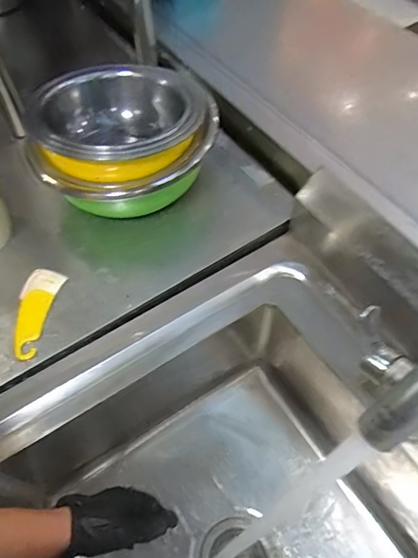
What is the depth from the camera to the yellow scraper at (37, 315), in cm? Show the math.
Opposite edges: (53, 270), (16, 358)
Real span parallel to the image plane ≈ 12.5 cm
Span in the image = sqrt((53 - 16)^2 + (358 - 270)^2) = 95 px
Focal length ≈ 440 px
Depth = focal length * real span / span in the image = 440 * 12.5 / 95 = 57.9 cm
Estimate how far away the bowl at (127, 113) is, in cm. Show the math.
Opposite edges: (25, 112), (205, 112)
Real span parallel to the image plane ≈ 25.4 cm
Span in the image = 205 - 25 = 180 px
Depth = focal length * real span / span in the image = 440 * 25.4 / 180 = 62.1 cm
